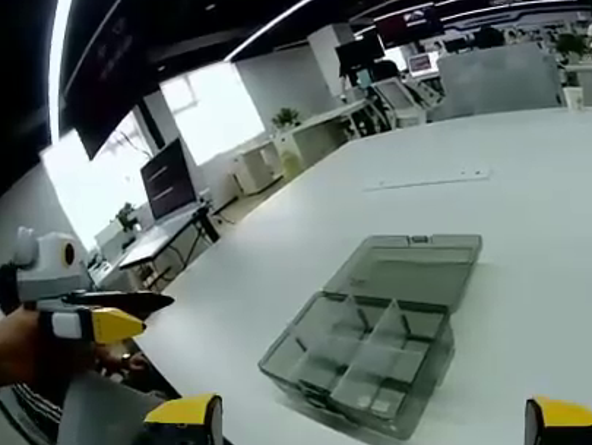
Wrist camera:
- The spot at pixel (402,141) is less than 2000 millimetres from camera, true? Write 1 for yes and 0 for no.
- 1
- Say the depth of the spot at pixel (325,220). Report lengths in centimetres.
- 66.8 centimetres.
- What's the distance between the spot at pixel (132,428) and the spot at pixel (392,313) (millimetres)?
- 300 millimetres.
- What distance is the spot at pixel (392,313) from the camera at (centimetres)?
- 26.2 centimetres.
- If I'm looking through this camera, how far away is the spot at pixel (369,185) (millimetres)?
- 749 millimetres.
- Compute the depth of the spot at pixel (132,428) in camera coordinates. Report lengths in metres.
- 0.239 metres.
